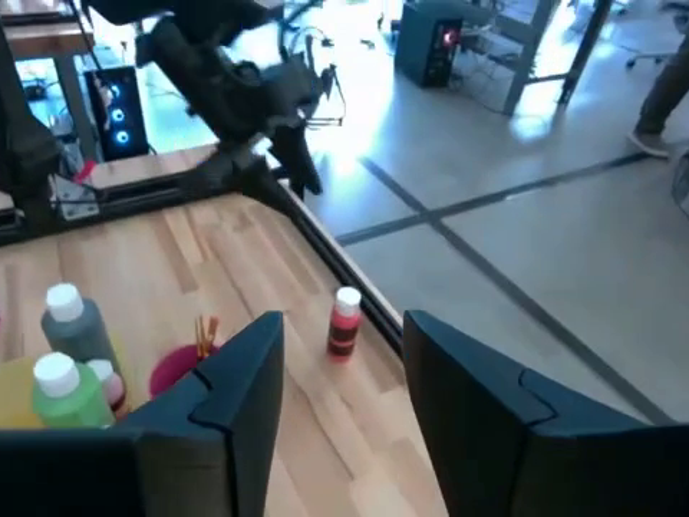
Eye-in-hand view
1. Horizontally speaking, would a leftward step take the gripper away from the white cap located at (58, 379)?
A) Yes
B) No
B)
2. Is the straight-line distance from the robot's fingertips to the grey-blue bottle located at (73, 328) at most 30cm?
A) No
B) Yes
A)
